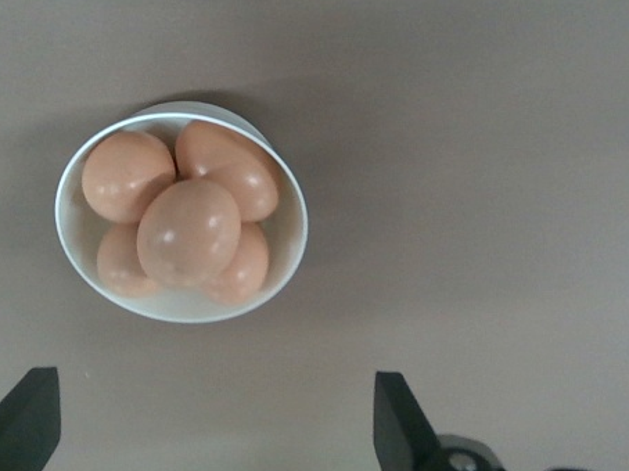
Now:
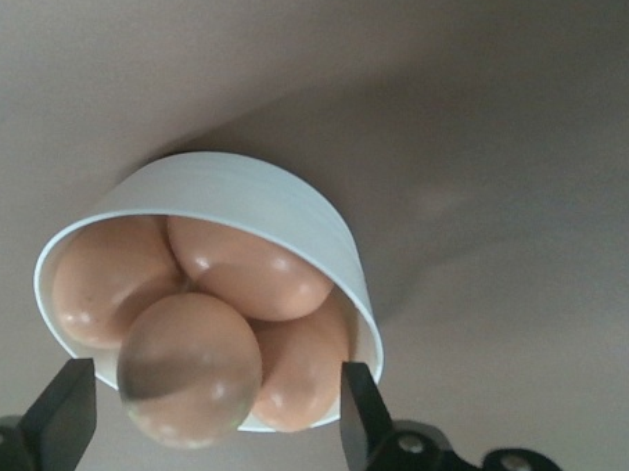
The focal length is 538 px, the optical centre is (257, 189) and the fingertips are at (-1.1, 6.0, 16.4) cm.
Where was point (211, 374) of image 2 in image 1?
[213, 232]
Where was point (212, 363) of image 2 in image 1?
[216, 225]
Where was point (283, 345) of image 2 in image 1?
[244, 236]
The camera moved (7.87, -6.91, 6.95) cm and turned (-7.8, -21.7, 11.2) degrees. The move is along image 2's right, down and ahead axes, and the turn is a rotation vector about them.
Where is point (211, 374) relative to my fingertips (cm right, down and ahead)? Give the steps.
In image 1: (213, 232)
Lens distortion: small
Without the rotation = (213, 232) rotated by (7.8, 21.7, -11.2) degrees = (423, 146)
Disparity in y = 146 - 374 = -228 px
Pixels from centre = 146 - 189 = -43 px
Depth = (focal length × move down - pixels from centre × move ahead) / disparity = (538 × (-6.91) - (-43) × 6.95) / (-228) = (-3717.58 - (-298.85)) / (-228) = -3418.73 / (-228) = 15.0 cm
Right of the camera = (x - centre x) × depth / focal length = (211 - 257) × 15.0 / 538 = -1.3 cm
Down from the camera = (y - centre y) × depth / focal length = (374 - 189) × 15.0 / 538 = 5.2 cm
From the fingertips = (right, down, depth) - fingertips = (-1.3, 5.2, 15.0) - (-1.1, 6.0, 16.4) = (-0.2, -0.8, -1.4) cm
If I closed now, would that point be between the fingertips? yes
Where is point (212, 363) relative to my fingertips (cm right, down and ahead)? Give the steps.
In image 1: (216, 225)
Lens distortion: small
Without the rotation = (216, 225) rotated by (7.8, 21.7, -11.2) degrees = (425, 138)
Disparity in y = 138 - 363 = -225 px
Pixels from centre = 138 - 189 = -51 px
Depth = (focal length × move down - pixels from centre × move ahead) / disparity = (538 × (-6.91) - (-51) × 6.95) / (-225) = (-3717.58 - (-354.45)) / (-225) = -3363.13 / (-225) = 14.9 cm
Right of the camera = (x - centre x) × depth / focal length = (212 - 257) × 14.9 / 538 = -1.2 cm
Down from the camera = (y - centre y) × depth / focal length = (363 - 189) × 14.9 / 538 = 4.8 cm
From the fingertips = (right, down, depth) - fingertips = (-1.2, 4.8, 14.9) - (-1.1, 6.0, 16.4) = (-0.1, -1.2, -1.5) cm
If I closed now, would that point be between the fingertips? maybe
